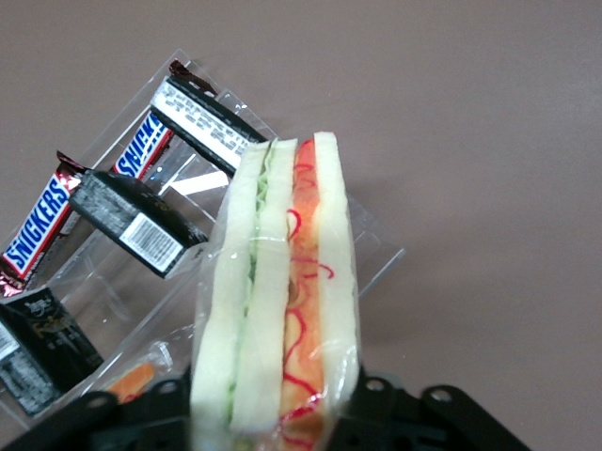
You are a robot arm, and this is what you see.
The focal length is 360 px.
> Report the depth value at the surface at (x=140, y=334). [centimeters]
The surface at (x=140, y=334) sits about 35.3 cm away.
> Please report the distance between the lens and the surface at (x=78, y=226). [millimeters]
The camera is 339 mm from the surface at (x=78, y=226).
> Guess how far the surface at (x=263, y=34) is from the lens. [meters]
Around 0.344 m.
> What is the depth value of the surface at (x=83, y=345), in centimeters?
Looks like 25.4 cm.
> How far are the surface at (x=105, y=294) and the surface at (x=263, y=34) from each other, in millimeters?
Somewhere around 296 mm.
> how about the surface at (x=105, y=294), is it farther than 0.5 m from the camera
No.
